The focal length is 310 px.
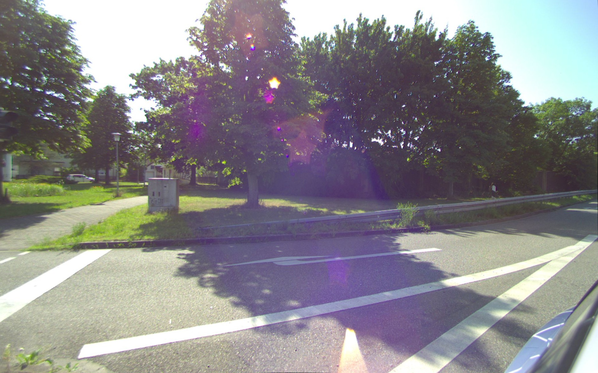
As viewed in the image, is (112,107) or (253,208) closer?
(253,208)

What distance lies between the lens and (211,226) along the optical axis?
27.8 feet

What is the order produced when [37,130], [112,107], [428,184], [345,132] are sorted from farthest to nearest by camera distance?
[112,107], [428,184], [345,132], [37,130]

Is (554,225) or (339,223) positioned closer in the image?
(339,223)

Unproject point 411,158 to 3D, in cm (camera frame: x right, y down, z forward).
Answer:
(805, -166, 2137)

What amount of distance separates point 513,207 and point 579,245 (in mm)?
6555

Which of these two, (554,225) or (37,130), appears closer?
(554,225)

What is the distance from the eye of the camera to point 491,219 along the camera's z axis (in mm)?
11791

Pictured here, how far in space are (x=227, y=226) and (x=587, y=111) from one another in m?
42.8

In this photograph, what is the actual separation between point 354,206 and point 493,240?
698 cm

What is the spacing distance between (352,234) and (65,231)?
816 centimetres

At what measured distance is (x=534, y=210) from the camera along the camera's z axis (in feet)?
49.9

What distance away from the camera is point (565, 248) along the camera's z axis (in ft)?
22.9

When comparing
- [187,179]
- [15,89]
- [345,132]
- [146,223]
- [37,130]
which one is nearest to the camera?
[146,223]

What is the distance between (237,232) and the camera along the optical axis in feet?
26.6

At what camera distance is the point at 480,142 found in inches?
761

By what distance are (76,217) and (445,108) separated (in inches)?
763

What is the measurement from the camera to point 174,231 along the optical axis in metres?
8.14

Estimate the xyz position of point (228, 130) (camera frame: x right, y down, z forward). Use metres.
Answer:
(-2.28, -1.72, 10.53)

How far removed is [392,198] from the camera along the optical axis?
21961 millimetres

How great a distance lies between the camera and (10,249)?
695 centimetres

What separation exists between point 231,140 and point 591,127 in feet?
132

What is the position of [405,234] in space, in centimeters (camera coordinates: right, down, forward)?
(320, 144, 896)
